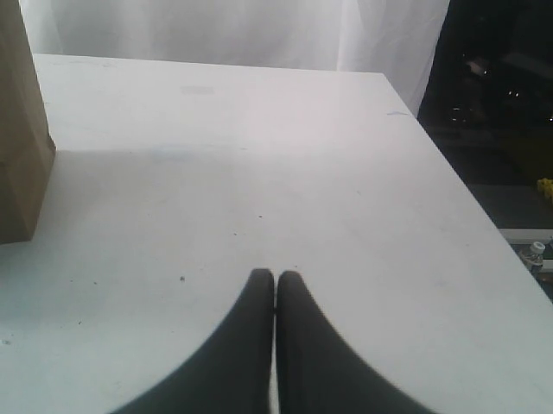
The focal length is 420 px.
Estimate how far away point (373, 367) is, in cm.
28.8
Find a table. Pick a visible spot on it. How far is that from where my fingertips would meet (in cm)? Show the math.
Where the fingertips would meet: pixel (273, 302), depth ≈ 12.0 cm
Table: pixel (259, 155), depth ≈ 50.1 cm
Forward = object depth - fingertip depth = 50.1 - 12.0 = 38.1 cm
Right of the fingertips ≈ -1.9 cm
Down from the fingertips ≈ -7.1 cm
Straight-line distance = sqrt(forward^2 + right^2 + down^2) = sqrt(38.1^2 + (-1.9)^2 + (-7.1)^2) = 38.8 cm
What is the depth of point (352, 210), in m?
0.430
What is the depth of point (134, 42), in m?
0.740
